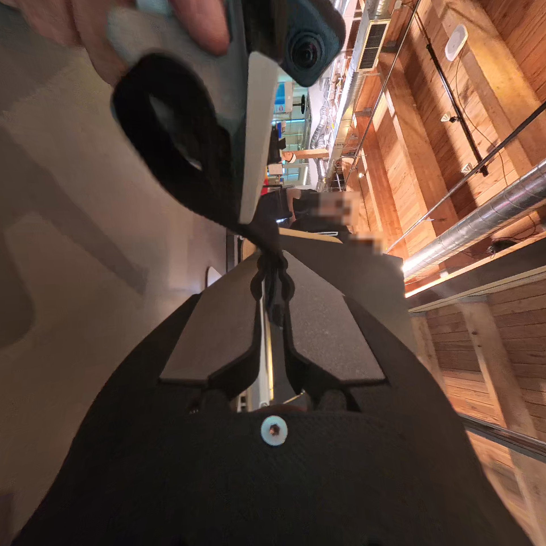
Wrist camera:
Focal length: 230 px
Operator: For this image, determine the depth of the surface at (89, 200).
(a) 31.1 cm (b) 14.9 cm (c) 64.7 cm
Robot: b
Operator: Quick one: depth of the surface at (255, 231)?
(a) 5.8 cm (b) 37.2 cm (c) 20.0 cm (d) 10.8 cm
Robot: d
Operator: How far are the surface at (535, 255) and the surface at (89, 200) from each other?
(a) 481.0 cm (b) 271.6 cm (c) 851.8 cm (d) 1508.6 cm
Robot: b
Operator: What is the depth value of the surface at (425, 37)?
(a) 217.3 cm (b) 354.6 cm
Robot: b
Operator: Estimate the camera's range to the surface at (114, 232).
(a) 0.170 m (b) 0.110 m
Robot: a
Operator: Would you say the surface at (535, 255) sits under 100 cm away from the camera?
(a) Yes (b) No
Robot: b
